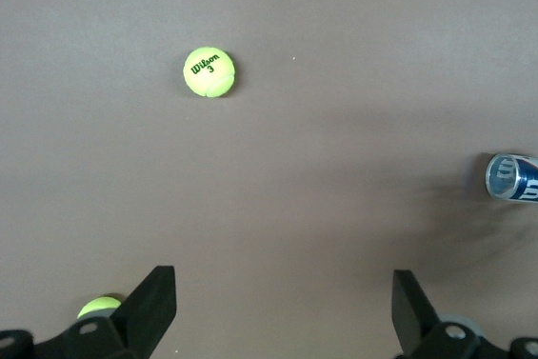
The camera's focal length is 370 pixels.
Where along the depth axis is the can, counting from the camera?
Approximately 546 millimeters.
Grasp planning: width of the ball @ (208, 66)?
Approximately 65 millimeters.
how far is it the ball @ (208, 66) to the can @ (517, 177)
Approximately 473 millimeters.
How far off is the ball @ (208, 66) from whoever took this picture?
Approximately 486 millimeters.
